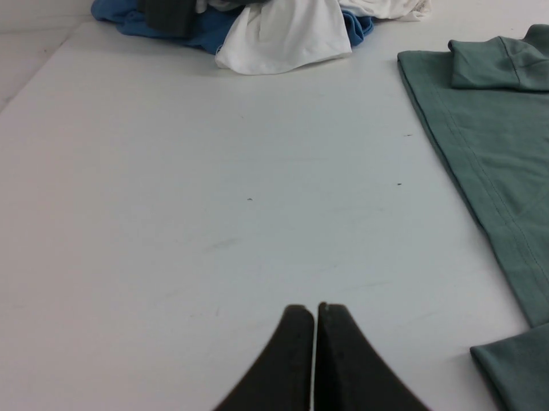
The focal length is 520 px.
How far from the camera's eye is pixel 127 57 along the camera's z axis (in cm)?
61.9

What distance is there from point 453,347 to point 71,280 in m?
0.230

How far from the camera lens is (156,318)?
29.8 cm

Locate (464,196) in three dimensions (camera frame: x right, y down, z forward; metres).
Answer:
(0.130, -0.006, 0.348)

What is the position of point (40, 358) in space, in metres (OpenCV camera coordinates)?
(-0.125, 0.082, 0.285)

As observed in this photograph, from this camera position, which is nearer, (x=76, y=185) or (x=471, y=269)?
(x=471, y=269)

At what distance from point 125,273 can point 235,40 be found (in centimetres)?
31.1

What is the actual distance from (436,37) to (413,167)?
25.5 cm

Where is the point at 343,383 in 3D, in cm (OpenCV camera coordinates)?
(1.1, 2.8, 8.1)

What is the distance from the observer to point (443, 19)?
0.609 meters

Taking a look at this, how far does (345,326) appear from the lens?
10.2cm

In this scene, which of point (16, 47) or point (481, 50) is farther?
point (16, 47)

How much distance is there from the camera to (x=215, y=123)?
472mm

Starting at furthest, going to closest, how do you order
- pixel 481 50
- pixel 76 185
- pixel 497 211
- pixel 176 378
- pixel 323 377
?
pixel 481 50 > pixel 76 185 > pixel 497 211 > pixel 176 378 > pixel 323 377

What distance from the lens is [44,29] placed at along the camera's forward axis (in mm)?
762

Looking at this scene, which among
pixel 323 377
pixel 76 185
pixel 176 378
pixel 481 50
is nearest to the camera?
pixel 323 377

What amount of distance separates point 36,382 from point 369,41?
47.1 centimetres

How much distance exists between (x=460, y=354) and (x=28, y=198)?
330 mm

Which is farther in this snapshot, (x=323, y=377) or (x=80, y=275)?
(x=80, y=275)

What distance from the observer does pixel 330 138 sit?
1.405ft

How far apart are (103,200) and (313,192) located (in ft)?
0.517

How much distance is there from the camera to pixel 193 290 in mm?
311

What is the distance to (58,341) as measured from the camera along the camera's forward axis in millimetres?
293
